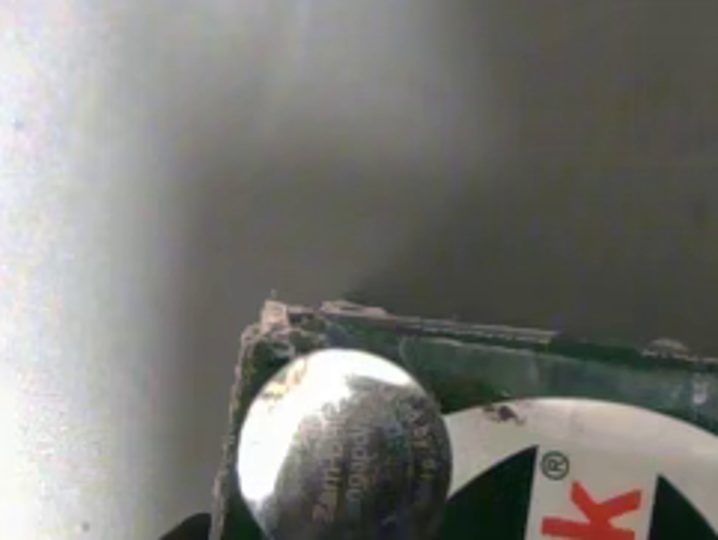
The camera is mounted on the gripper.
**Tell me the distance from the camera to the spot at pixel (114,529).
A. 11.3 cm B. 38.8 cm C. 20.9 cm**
A

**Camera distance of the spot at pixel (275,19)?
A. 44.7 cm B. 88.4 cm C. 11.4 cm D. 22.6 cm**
C

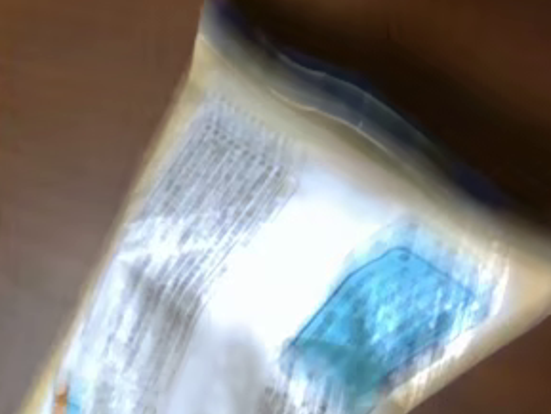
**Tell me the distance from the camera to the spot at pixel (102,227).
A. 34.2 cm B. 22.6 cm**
B

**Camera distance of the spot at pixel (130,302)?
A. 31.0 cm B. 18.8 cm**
B

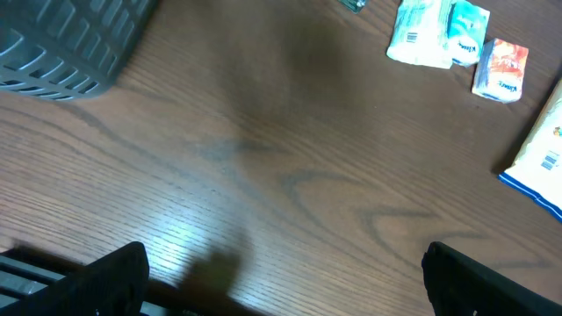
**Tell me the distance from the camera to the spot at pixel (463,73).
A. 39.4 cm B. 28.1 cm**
A

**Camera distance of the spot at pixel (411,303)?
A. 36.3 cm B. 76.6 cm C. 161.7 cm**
A

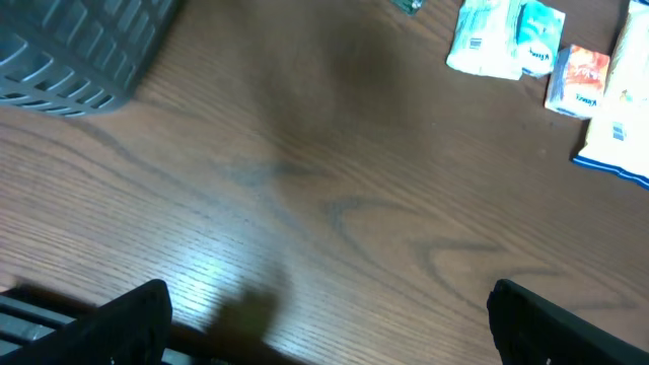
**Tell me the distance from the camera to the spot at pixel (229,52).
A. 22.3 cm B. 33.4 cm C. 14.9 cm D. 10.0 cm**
B

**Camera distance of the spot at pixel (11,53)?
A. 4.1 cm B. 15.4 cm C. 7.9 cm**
B

